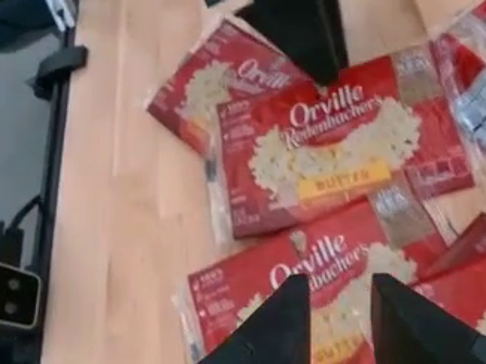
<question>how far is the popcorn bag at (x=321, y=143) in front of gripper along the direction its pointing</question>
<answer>8.8 in.</answer>
